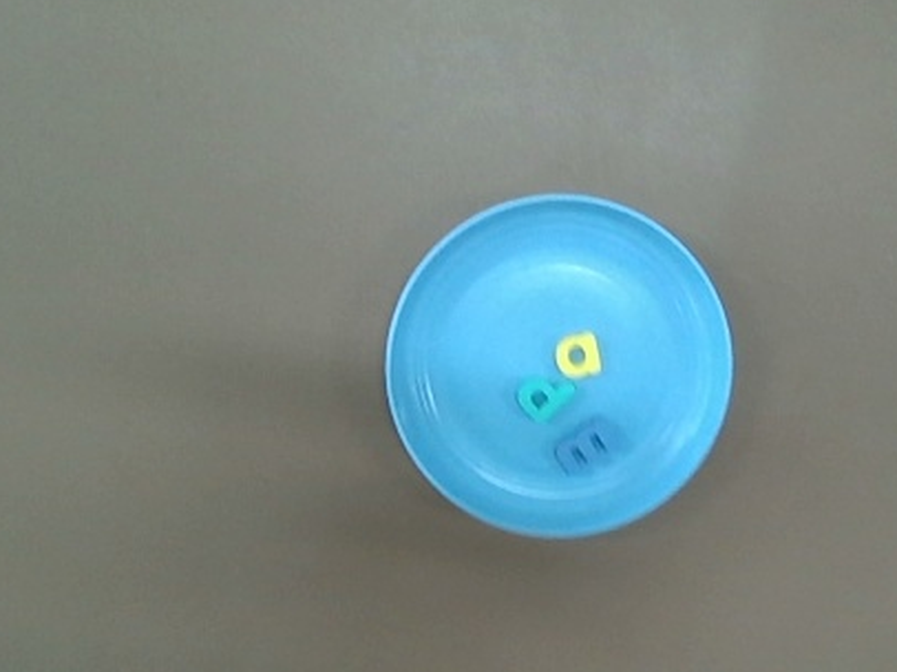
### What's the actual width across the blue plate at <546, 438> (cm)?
Around 19.6 centimetres across.

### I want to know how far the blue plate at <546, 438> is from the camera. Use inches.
It's 20.2 inches away.

